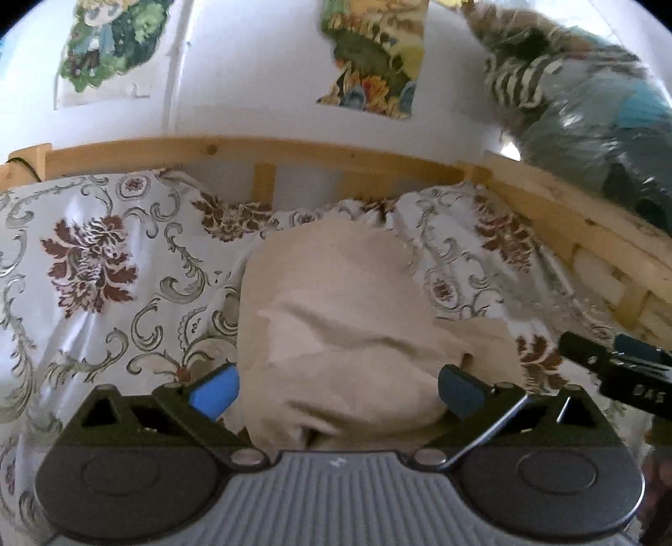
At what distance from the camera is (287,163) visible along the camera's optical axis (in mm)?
578

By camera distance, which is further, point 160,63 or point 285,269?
point 160,63

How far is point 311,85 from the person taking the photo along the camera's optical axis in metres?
0.561

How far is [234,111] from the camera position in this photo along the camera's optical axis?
21.23 inches

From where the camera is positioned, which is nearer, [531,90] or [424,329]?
[424,329]

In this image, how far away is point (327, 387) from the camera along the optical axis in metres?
0.200

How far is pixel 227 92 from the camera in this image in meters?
0.513

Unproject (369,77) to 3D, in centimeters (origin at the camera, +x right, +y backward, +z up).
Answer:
(6.9, -58.8, 48.5)

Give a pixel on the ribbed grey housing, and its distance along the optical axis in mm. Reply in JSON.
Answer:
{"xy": [338, 500], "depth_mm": 47}

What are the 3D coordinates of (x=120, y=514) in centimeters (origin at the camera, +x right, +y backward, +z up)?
(-3.9, -3.4, -4.0)

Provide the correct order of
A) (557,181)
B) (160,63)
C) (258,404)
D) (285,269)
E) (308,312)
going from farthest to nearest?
(557,181) → (160,63) → (285,269) → (308,312) → (258,404)

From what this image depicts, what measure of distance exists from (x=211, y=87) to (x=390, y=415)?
64.9 centimetres

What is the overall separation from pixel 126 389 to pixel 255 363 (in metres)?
0.156

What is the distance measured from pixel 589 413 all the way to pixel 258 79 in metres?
0.699

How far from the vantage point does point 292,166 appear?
59.1cm

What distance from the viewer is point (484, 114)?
70.9cm

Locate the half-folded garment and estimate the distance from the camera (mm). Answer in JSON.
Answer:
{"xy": [336, 311], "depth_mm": 267}

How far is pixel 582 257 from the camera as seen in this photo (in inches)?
19.15

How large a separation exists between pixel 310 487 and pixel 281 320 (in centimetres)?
19.9
